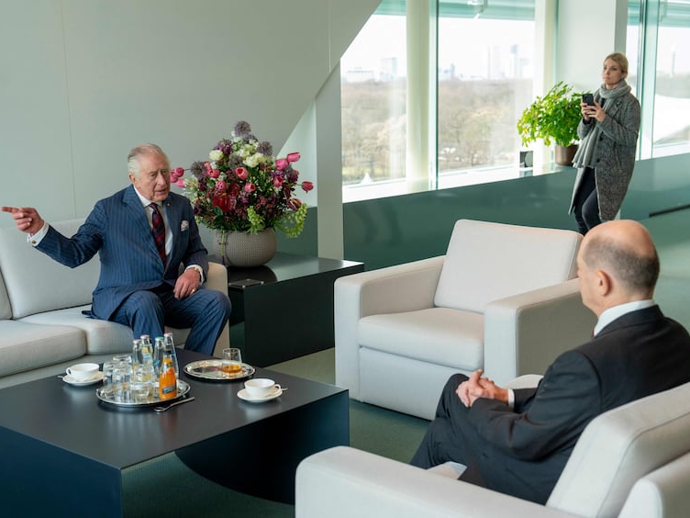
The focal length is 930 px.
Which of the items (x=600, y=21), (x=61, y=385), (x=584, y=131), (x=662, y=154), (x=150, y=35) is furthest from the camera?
(x=662, y=154)

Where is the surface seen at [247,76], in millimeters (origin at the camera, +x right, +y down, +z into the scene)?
(-636, -1185, 6021)

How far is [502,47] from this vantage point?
891cm

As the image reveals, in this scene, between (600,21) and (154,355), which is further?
(600,21)

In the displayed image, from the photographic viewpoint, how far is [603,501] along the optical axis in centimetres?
193

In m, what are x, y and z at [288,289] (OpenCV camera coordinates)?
(-0.31, 0.17, 5.14)

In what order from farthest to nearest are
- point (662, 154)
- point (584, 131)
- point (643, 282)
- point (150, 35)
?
point (662, 154), point (584, 131), point (150, 35), point (643, 282)

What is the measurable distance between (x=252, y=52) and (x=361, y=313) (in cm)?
240

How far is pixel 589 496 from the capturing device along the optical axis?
195 centimetres

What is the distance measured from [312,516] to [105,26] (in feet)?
12.4

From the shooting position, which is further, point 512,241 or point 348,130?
point 348,130

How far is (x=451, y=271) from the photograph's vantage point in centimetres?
466

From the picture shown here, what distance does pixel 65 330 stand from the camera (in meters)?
4.21

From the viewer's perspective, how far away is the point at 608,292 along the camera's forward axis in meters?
2.27

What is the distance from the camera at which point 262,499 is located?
3411 millimetres

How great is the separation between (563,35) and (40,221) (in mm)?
6964

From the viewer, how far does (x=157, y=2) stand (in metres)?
5.46

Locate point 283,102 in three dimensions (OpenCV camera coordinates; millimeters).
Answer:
(-413, -1059, 6263)

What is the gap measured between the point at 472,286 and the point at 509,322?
2.64 ft

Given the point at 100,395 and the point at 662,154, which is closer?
the point at 100,395

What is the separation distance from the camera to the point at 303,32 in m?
6.33

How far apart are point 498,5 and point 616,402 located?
7.21 metres

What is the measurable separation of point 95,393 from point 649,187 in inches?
339
